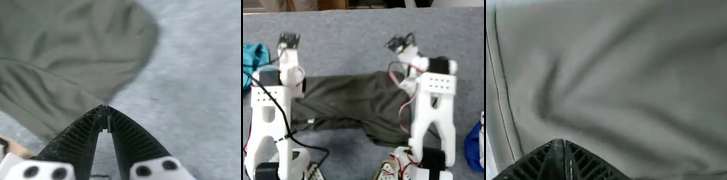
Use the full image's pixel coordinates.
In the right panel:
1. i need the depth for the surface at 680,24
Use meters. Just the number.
0.219
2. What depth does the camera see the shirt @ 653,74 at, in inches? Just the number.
8.7
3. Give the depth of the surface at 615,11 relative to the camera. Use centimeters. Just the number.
21.7
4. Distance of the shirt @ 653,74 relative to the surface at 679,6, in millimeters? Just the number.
49
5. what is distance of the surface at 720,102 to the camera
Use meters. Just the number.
0.224
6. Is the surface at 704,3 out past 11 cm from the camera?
yes
